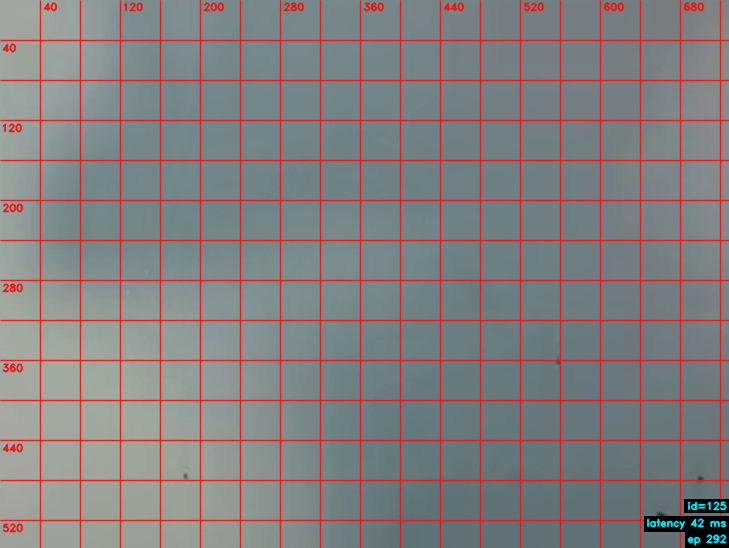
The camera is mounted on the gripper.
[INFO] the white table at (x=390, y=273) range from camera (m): 0.325
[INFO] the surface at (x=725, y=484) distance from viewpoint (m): 0.288
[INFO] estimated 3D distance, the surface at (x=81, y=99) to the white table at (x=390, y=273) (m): 0.106
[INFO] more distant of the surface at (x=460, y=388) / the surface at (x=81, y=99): surface at (x=81, y=99)
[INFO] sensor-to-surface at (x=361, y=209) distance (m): 0.331
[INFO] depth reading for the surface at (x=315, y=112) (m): 0.341
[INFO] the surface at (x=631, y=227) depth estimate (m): 0.307
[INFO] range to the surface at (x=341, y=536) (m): 0.315
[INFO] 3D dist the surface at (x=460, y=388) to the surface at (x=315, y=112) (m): 0.080
